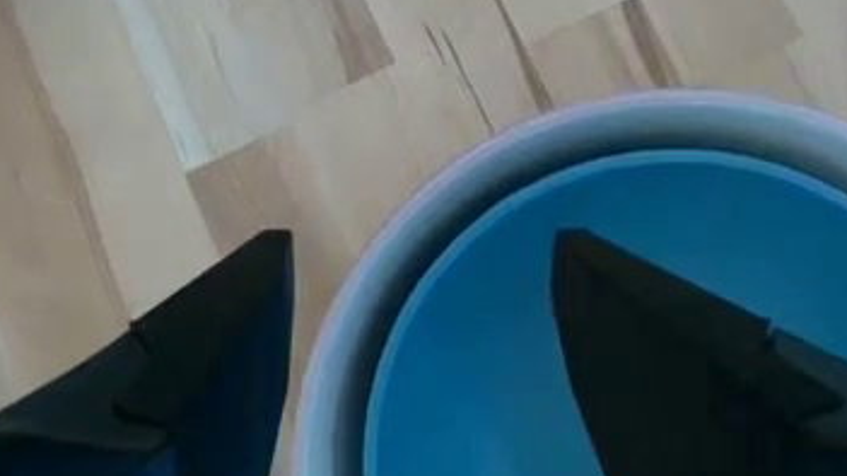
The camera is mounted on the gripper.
Q1. Seen from the wrist camera, is moving the blue bowl seen at (x=795, y=250) toward the white bowl seen at (x=339, y=329) a move to the right or to the left?
A1. left

Q2. Does a forward move of 6 in leave the gripper's fingertips short of the white bowl seen at (x=339, y=329)? Return a boolean.
A2. false

Q3. To put the blue bowl seen at (x=795, y=250) at the white bowl seen at (x=339, y=329), which way in the frame must it move? Answer with up or down.
A3. down

